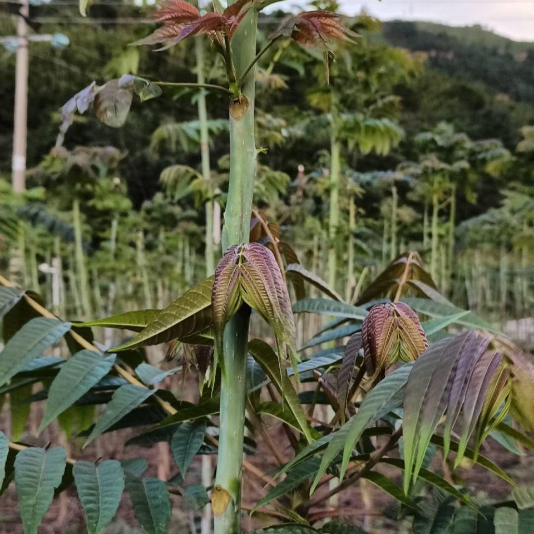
### Do you know how wide the slender branch at (361, 471) is?
0.6 centimeters

### Report the point-to-point distance between the tall thin trunk at (334, 206) and the slender branch at (361, 471).
228.5 centimeters

### I'm trying to tell which is farther from the camera, the green leaf at (365, 418) or the tall thin trunk at (334, 206).
the tall thin trunk

